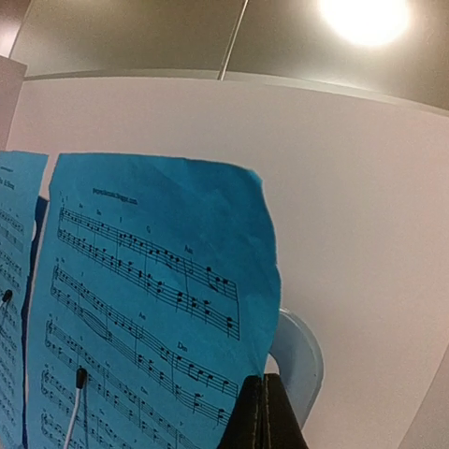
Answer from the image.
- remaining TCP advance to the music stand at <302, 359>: 0.025 m
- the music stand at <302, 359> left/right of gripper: Right
